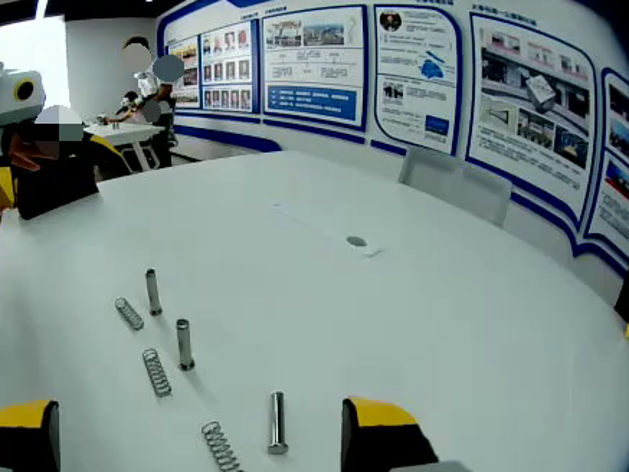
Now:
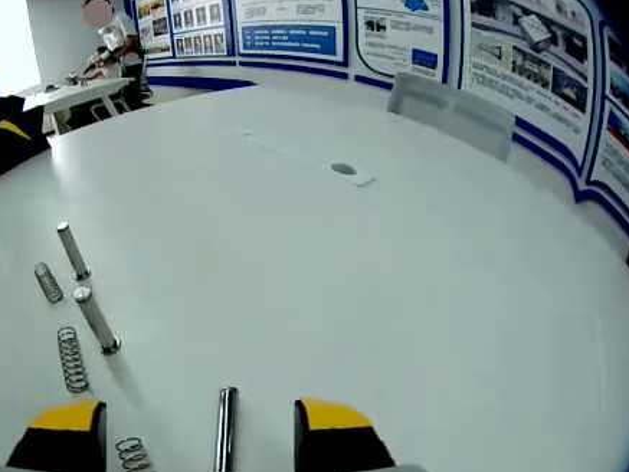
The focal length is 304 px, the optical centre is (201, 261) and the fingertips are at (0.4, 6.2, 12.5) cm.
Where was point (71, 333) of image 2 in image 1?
[154, 353]
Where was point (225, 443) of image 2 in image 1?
[277, 428]
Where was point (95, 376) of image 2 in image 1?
[174, 384]
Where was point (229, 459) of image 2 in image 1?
[280, 438]
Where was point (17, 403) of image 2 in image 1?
[100, 405]
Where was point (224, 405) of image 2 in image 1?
[274, 403]
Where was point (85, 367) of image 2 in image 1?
[167, 378]
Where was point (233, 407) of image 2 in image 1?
[281, 405]
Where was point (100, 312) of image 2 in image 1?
[188, 339]
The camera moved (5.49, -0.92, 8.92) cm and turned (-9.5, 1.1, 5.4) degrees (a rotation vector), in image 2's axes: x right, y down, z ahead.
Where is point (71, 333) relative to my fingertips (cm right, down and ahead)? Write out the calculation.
Match in image 1: (154, 353)
Lens distortion: too large to triangulate
Depth ≈ 22.3 cm
Right of the camera ≈ -10.4 cm
Down from the camera ≈ 5.8 cm
From the fingertips = (right, down, depth) - fingertips = (-10.4, 5.8, 22.3) - (0.4, 6.2, 12.5) = (-10.8, -0.4, 9.8) cm
Would the fingertips close on that exact spot? no
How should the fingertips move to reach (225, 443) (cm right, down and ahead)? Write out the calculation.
Match in image 1: (277, 428)
Lens distortion: noticeable, but triangulation still works here
Corrected for the turn = (277, 428) rotated by (9.5, -1.1, -5.4) degrees = (278, 360)
Parallax in y = 360 - 443 = -83 px
Pixels from centre = 360 - 261 = 99 px
Depth = (focal length * move down - pixels from centre * move ahead) / parallax = (304 * (-0.92) - 99 * 8.92) / (-83) = (-279.68 - 883.08) / (-83) = -1162.76 / (-83) = 14.0 cm
Right of the camera ≈ 1.3 cm
Down from the camera ≈ 9.7 cm
From the fingertips = (right, down, depth) - fingertips = (1.3, 9.7, 14.0) - (0.4, 6.2, 12.5) = (0.9, 3.5, 1.5) cm
Would the fingertips close on that exact spot? no
